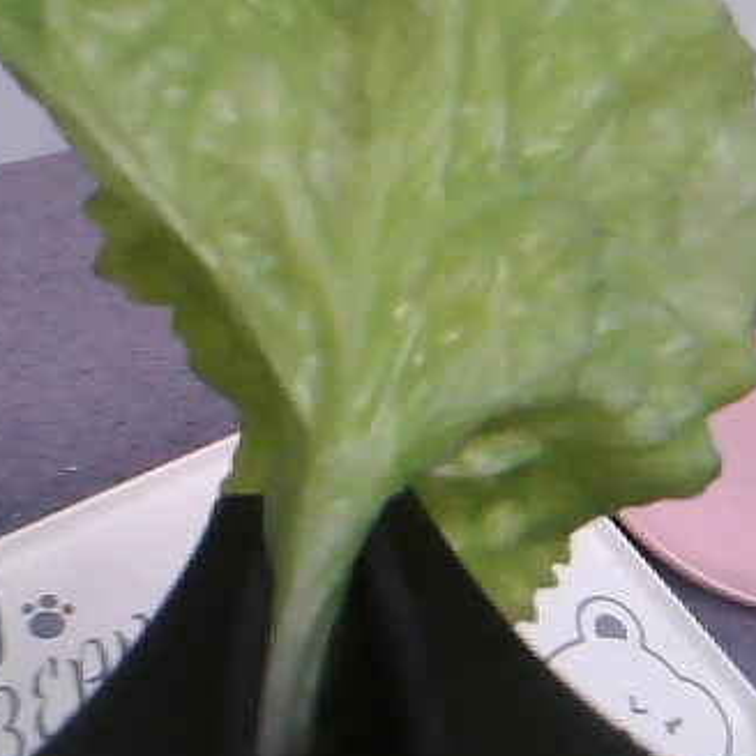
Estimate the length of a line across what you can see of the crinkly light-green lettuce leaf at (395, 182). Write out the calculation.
Actual size ≈ 6.8 cm
Opposite edges: (130, 289), (742, 43)
Size in pixels = sqrt((742 - 130)^2 + (289 - 43)^2) = 660 px
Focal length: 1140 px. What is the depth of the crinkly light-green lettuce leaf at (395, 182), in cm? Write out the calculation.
Distance = focal length * actual size / size in pixels = 1140 * 6.8 / 660 = 11.7 cm
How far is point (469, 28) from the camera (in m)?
0.110
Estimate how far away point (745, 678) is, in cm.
54.8
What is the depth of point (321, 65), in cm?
10.7
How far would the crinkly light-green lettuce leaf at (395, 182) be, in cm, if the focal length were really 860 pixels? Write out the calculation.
Distance = focal length * actual size / size in pixels = 860 * 6.8 / 660 = 8.9 cm
